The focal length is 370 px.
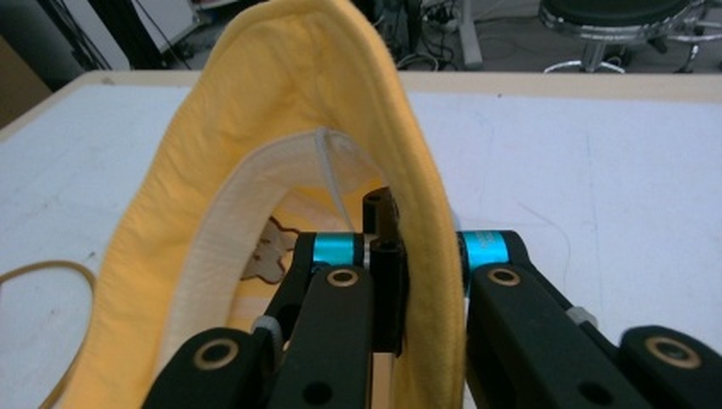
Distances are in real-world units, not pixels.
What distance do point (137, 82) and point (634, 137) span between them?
580 mm

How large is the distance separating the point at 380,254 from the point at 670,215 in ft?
0.797

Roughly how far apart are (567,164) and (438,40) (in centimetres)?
167.6

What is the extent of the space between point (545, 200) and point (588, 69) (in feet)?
3.780

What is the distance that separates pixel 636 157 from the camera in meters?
0.269

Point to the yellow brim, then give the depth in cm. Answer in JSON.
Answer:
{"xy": [426, 222], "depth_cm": 7.8}

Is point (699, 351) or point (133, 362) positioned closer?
point (699, 351)

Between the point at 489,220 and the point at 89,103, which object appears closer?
the point at 489,220

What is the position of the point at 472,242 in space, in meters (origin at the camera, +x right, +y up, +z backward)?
(0.027, -0.009, -0.089)

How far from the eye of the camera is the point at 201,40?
221.4cm

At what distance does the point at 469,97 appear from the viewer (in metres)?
0.351

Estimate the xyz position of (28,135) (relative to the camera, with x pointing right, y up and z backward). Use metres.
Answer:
(-0.422, 0.089, -0.467)

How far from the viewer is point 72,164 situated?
40.0 cm

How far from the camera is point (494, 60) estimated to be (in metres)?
1.604

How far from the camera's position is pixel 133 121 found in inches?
17.11

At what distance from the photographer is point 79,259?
0.301m

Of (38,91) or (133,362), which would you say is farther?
(38,91)

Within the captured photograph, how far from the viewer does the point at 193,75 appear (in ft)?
1.582
